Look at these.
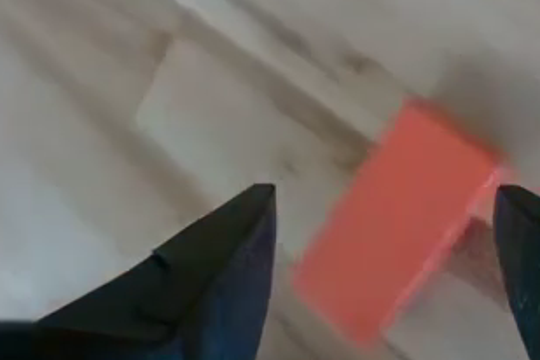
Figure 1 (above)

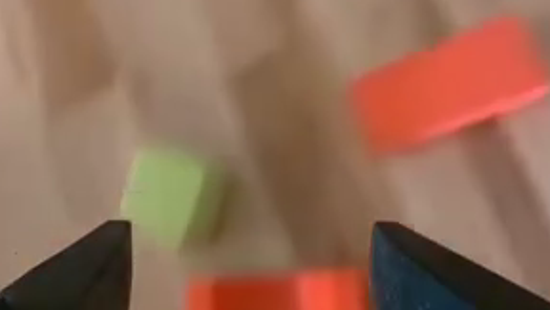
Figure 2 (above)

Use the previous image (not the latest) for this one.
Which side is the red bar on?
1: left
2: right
2
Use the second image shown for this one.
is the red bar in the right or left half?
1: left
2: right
2
